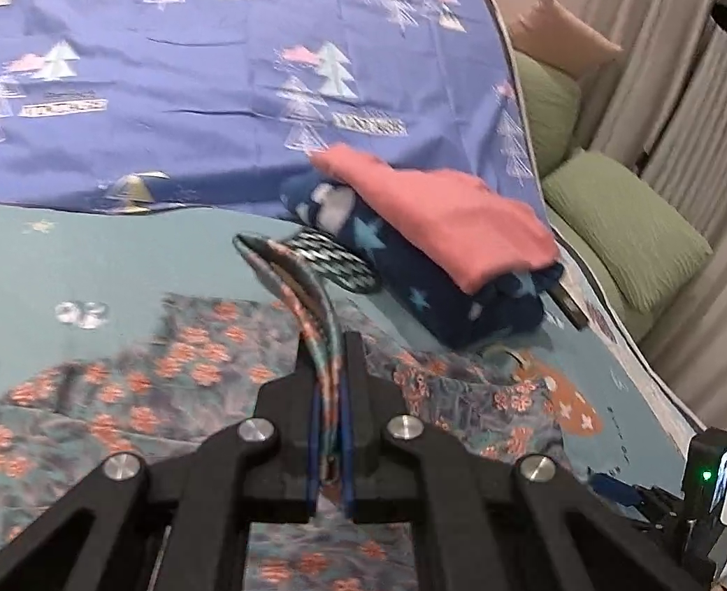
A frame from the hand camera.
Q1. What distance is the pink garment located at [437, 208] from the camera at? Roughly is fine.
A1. 17 inches or so.

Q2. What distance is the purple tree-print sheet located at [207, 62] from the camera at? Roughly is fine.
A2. 28 inches or so.

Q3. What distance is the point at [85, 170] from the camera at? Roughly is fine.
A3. 21 inches or so.

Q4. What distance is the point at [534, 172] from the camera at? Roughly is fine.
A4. 43 inches or so.

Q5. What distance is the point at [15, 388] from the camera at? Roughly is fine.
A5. 10 inches or so.

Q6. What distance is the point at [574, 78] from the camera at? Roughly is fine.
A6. 49 inches or so.

